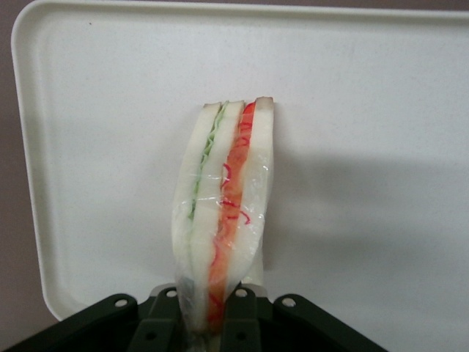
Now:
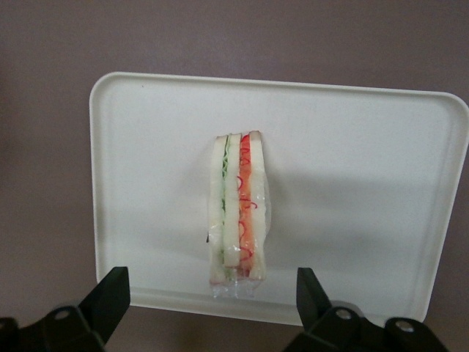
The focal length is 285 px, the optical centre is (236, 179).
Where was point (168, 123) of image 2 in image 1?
[130, 80]
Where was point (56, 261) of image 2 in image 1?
out of view
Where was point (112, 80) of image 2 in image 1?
[44, 13]
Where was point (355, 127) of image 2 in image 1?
[415, 83]
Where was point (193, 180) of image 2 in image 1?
[168, 165]
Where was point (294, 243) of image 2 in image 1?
[312, 258]
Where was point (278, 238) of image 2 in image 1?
[290, 250]
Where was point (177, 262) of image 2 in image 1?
[150, 278]
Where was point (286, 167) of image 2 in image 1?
[304, 146]
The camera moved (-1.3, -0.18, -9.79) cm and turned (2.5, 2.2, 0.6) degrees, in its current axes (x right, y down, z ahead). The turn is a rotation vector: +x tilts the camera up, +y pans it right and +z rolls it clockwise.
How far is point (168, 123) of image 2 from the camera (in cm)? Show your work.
In image 1: (130, 80)
Lens distortion: small
With the camera's turn undone = (130, 80) rotated by (-2.5, -2.2, -0.6) degrees = (118, 94)
Parallax in x = 118 - 168 = -50 px
Pixels from centre = 118 - 236 = -118 px
Depth = (focal length · move right - pixels from centre · move ahead) / parallax = (285 · (-1.3) - (-118) · (-9.79)) / (-50) = (-370.5 - 1155.22) / (-50) = -1525.72 / (-50) = 30.5 cm
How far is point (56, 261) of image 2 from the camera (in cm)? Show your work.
In image 1: out of view, so can't triangulate
Depth ≈ 34.9 cm
